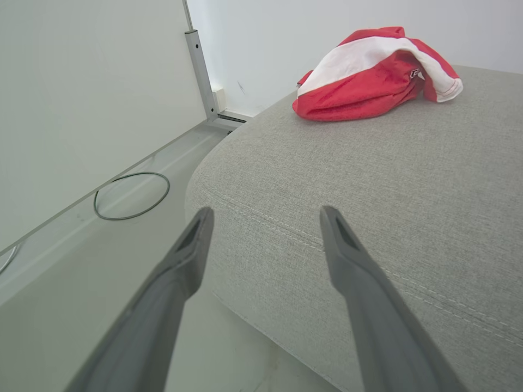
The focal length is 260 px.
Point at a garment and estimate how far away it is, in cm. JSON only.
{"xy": [373, 72], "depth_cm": 30.9}
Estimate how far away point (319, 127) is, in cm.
32.8
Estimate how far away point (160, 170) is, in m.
0.958
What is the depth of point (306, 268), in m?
0.239
